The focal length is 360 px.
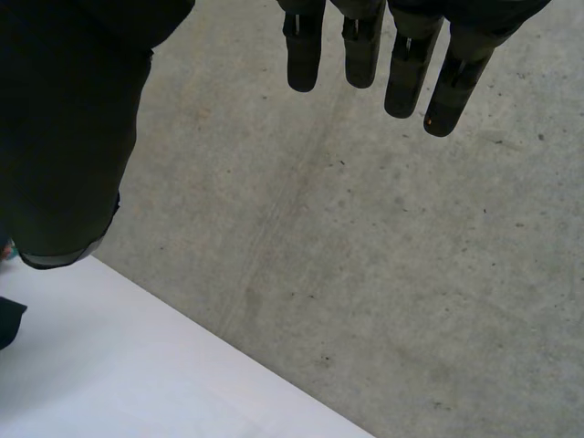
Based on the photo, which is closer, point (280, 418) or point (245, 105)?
point (280, 418)

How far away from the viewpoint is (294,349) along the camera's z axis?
2.272 ft

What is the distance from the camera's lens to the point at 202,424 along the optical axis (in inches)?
18.21

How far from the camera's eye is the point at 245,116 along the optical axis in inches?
29.92

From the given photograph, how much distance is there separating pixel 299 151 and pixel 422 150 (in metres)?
0.232

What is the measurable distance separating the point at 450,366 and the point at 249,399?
13.56 inches

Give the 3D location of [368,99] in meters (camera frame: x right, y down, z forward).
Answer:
(0.152, -0.223, 0.689)

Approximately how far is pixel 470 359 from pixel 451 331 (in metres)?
0.054

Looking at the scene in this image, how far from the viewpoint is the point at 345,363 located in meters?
0.664

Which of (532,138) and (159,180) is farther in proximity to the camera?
(159,180)

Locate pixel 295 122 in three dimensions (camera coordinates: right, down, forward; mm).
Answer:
(13, -188, 727)

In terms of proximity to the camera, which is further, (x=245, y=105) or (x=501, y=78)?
(x=245, y=105)

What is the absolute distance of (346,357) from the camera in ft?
2.178

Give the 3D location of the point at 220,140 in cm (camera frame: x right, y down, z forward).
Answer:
(-14.7, -16.1, 77.2)

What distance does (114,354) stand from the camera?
520 mm

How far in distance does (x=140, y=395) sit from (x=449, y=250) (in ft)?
1.740

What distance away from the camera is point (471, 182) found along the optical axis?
2.055ft

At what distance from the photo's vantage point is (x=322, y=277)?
2.257 ft

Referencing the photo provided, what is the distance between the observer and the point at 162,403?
46.7 cm

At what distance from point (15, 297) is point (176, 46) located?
609mm

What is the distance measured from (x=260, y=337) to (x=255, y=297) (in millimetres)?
79
